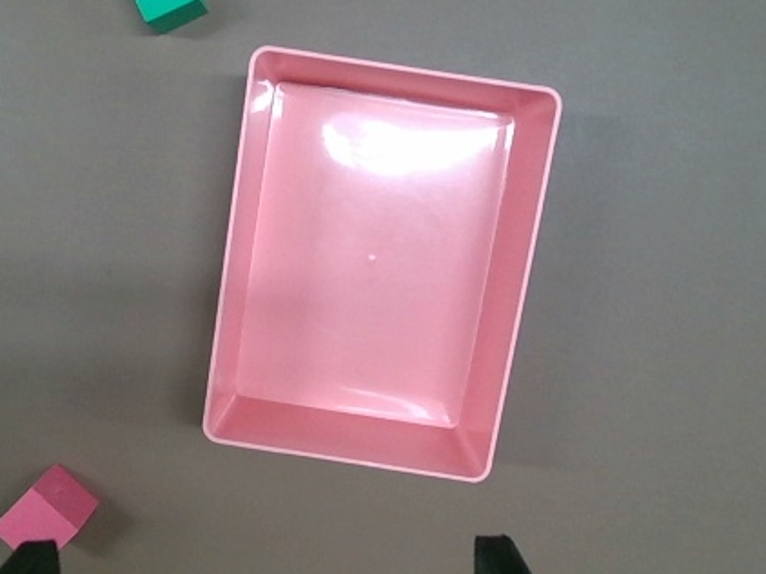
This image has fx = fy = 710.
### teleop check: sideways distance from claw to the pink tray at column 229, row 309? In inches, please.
left: 2.3 in

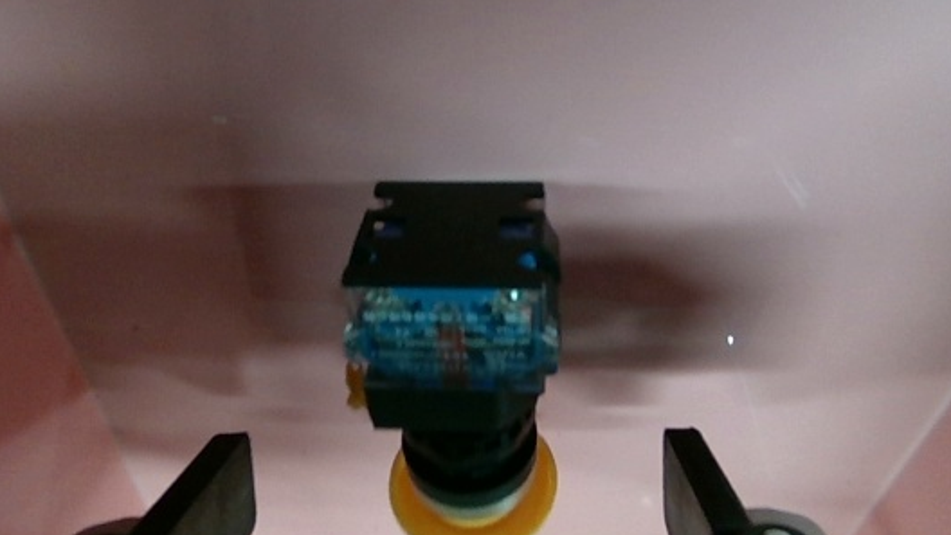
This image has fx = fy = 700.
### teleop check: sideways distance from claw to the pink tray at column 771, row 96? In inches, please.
right: 2.2 in

